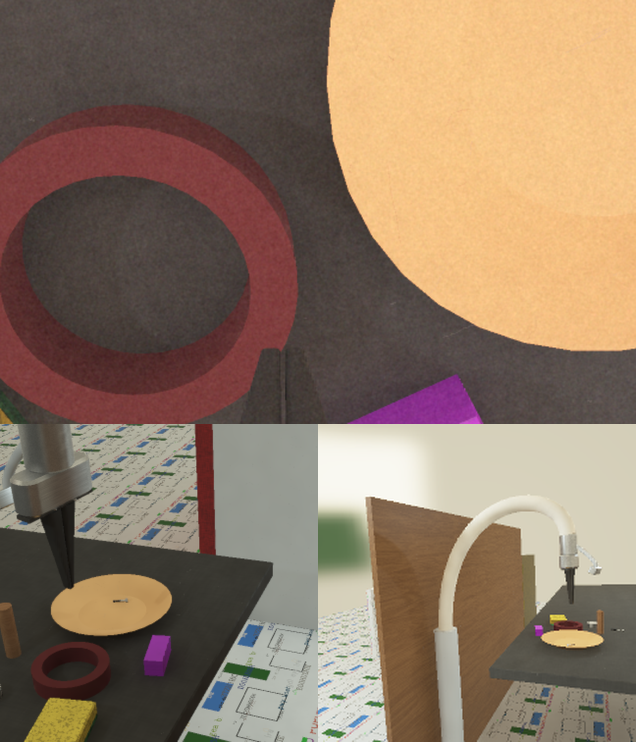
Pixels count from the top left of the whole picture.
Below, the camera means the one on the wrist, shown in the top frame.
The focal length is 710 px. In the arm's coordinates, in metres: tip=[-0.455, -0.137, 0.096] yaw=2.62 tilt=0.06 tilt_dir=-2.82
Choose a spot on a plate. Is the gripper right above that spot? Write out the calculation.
Plate: at (507, 130)
Where the gripper would land: (265, 169)
Error right in the image ≈ 0.076 m
Error up in the image ≈ 0.012 m
Image right, in the arm's axes = (cos(yaw), sin(yaw)) = (cos(2.62), sin(2.62)) = (-0.867, 0.498)
Image up, in the arm's axes = (-sin(yaw), cos(yaw)) = (-0.498, -0.867)
Move = error right × image right + error up × image up = 0.076 × (-0.867, 0.498) + 0.012 × (-0.498, -0.867) = (-0.072, 0.027) m
Target = tip + move = (-0.455, -0.137) + (-0.072, 0.027) = (-0.527, -0.110) m
Distance to move = √((-0.072)² + 0.027²) = 0.077 m
Lined up (within 0.02 m)? 0.077 ≥ 0.02, so no
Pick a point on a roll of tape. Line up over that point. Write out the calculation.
Roll of tape: at (86, 366)
Where the gripper would land: (265, 169)
Error right in the image ≈ -0.062 m
Error up in the image ≈ -0.063 m
Image right, in the arm's axes = (cos(yaw), sin(yaw)) = (cos(2.62), sin(2.62)) = (-0.867, 0.498)
Image up, in the arm's axes = (-sin(yaw), cos(yaw)) = (-0.498, -0.867)
Move = error right × image right + error up × image up = -0.062 × (-0.867, 0.498) + (-0.063) × (-0.498, -0.867) = (0.085, 0.024) m
Target = tip + move = (-0.455, -0.137) + (0.085, 0.024) = (-0.370, -0.113) m
Distance to move = √(0.085² + 0.024²) = 0.088 m
Lined up to begin with (within 0.02 m)? 0.088 ≥ 0.02, so no
